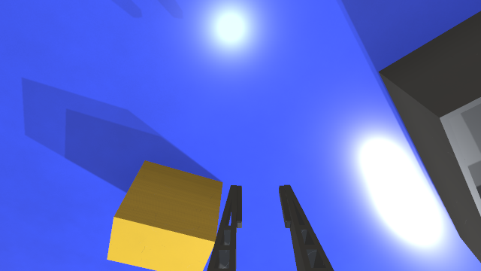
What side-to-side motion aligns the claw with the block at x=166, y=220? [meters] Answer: 0.06m left.
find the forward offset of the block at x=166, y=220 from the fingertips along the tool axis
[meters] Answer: About 0.03m.
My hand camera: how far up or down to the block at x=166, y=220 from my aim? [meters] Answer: 0.06m down.
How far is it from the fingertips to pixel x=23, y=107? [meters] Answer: About 0.20m.
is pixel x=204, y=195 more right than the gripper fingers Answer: No.
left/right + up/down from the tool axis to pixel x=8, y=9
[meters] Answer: 0.16m left / 0.07m up.
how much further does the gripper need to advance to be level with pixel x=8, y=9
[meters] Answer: About 0.09m.
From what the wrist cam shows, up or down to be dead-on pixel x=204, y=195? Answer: Down.
